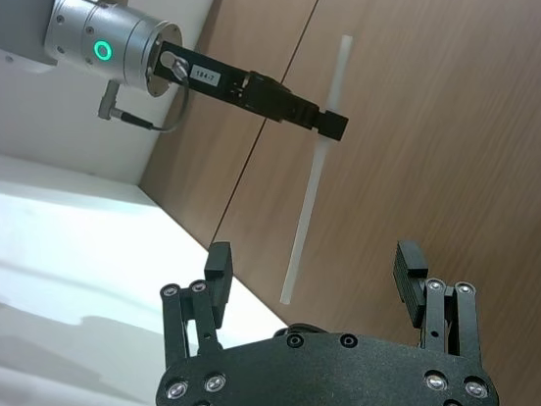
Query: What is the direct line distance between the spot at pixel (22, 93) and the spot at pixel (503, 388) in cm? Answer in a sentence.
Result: It's about 116.9 cm.
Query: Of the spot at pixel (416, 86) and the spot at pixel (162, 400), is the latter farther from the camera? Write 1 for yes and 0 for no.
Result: 0
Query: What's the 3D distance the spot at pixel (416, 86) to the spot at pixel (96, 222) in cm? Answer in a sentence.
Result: That's roughly 66.1 cm.
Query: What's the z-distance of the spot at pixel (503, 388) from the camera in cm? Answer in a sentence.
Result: The spot at pixel (503, 388) sits about 40.5 cm away.
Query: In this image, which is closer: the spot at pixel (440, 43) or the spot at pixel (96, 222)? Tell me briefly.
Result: The spot at pixel (440, 43), I think.
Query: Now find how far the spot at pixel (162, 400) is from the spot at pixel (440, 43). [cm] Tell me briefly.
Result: Approximately 60.9 cm.
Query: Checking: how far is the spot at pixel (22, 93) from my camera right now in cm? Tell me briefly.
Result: Somewhere near 99.9 cm.
